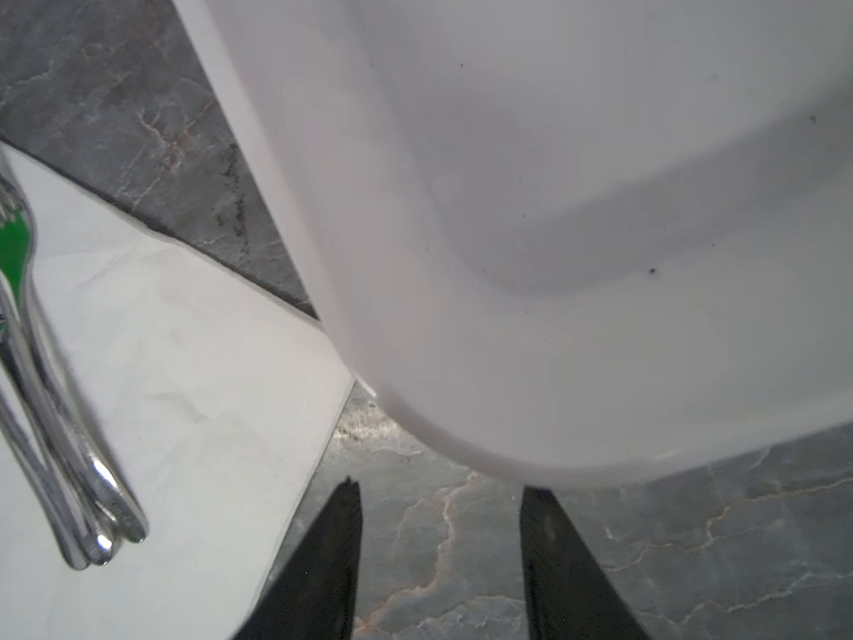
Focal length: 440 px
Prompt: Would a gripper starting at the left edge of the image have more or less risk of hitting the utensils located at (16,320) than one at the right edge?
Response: more

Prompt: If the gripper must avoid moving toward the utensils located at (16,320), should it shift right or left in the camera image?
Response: right

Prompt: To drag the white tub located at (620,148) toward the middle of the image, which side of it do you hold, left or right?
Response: left

